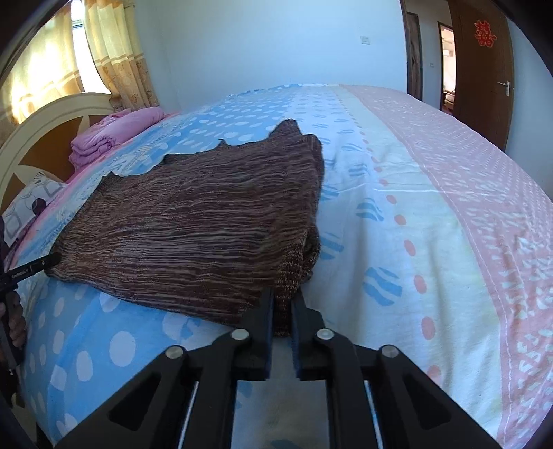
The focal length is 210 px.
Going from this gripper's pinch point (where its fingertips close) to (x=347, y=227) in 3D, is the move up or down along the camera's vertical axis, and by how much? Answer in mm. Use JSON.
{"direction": "up", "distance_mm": 44}

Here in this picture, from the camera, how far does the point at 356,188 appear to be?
0.178 metres

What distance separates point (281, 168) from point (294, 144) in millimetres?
42

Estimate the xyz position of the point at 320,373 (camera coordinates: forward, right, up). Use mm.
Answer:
(63, 15, -49)

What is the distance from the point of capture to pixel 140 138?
63.3 centimetres

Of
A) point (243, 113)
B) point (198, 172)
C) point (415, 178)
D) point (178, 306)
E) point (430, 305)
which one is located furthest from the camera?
point (243, 113)

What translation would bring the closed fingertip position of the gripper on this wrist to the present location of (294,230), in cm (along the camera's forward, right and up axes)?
(0.9, 0.9, 4.1)

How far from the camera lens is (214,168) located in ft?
0.755

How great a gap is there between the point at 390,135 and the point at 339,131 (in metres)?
0.084

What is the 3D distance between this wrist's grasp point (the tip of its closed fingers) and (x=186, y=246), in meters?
0.081

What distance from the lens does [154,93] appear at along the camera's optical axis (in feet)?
4.281

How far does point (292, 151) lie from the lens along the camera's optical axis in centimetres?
21.0

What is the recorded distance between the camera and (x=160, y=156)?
0.372m

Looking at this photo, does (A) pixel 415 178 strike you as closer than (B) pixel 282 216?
No

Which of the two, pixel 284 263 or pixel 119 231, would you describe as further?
pixel 119 231

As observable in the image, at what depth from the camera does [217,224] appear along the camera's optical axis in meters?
0.163

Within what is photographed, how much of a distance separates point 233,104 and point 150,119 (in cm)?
67.7

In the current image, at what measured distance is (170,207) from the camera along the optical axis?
0.193 metres

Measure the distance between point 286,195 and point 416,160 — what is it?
0.181m

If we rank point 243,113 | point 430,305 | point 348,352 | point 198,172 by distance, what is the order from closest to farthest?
point 348,352
point 430,305
point 198,172
point 243,113

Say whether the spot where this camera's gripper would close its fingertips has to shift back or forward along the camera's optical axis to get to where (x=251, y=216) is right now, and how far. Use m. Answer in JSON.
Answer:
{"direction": "forward", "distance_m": 0.032}

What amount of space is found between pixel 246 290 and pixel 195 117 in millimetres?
737

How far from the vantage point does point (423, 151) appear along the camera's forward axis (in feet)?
0.745

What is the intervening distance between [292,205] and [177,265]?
97 millimetres

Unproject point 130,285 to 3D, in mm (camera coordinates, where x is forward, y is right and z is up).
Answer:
(131, -114, -37)

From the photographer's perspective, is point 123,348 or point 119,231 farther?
point 119,231

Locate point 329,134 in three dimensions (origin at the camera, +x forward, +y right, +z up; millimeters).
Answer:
(286, 76, 157)
